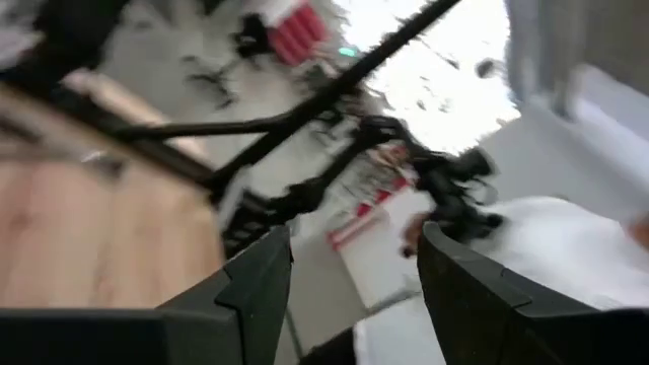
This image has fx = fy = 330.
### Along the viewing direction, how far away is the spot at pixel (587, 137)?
2768 millimetres

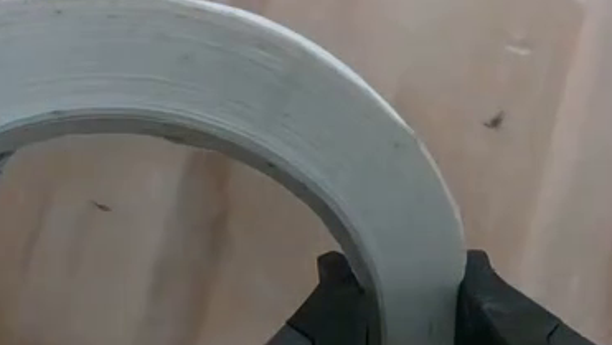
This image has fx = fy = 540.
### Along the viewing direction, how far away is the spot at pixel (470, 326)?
78 millimetres

